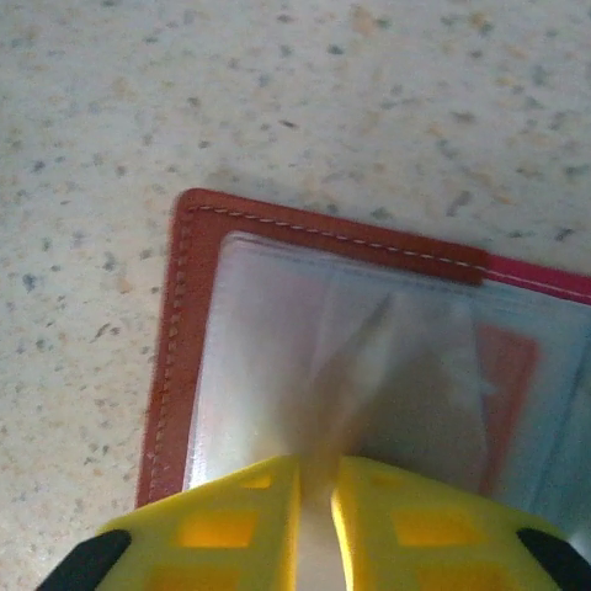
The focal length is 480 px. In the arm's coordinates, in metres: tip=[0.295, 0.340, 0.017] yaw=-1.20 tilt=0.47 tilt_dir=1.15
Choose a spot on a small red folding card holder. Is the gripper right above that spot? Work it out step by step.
Small red folding card holder: at (177, 334)
Going straight down, the gripper lands at: (321, 477)
Error right in the image: about -0.032 m
Error up in the image: about 0.026 m
Image right, in the arm's axes = (cos(yaw), sin(yaw)) = (cos(-1.20), sin(-1.20)) = (0.362, -0.932)
Image up, in the arm's axes = (-sin(yaw), cos(yaw)) = (0.932, 0.362)
Move = error right * image right + error up * image up = -0.032 * (0.362, -0.932) + 0.026 * (0.932, 0.362) = (0.013, 0.039) m
New position = tip + move = (0.295, 0.340) + (0.013, 0.039) = (0.308, 0.379) m
Distance to move = sqrt(0.013^2 + 0.039^2) = 0.041 m
Lined up (within 0.02 m)? 0.041 >= 0.02, so no
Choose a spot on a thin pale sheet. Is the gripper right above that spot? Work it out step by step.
Thin pale sheet: at (317, 554)
Going straight down, the gripper lands at: (321, 477)
Error right in the image: about -0.001 m
Error up in the image: about -0.017 m
Image right, in the arm's axes = (cos(yaw), sin(yaw)) = (cos(-1.20), sin(-1.20)) = (0.362, -0.932)
Image up, in the arm's axes = (-sin(yaw), cos(yaw)) = (0.932, 0.362)
Move = error right * image right + error up * image up = -0.001 * (0.362, -0.932) + (-0.017) * (0.932, 0.362) = (-0.016, -0.005) m
New position = tip + move = (0.295, 0.340) + (-0.016, -0.005) = (0.279, 0.335) m
Distance to move = sqrt((-0.016)^2 + (-0.005)^2) = 0.017 m
Lined up (within 0.02 m)? 0.017 < 0.02, so yes
